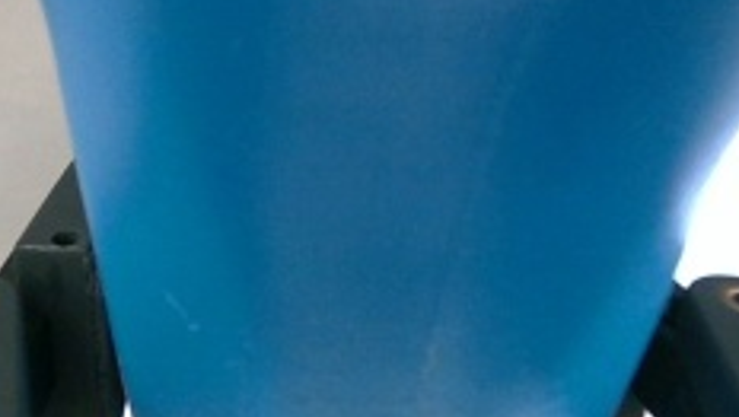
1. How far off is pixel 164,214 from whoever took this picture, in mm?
55 millimetres
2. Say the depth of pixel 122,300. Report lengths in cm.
6.6 centimetres
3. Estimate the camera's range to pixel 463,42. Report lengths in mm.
44 millimetres
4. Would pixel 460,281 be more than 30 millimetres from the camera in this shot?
Yes
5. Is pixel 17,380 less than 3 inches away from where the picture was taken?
Yes
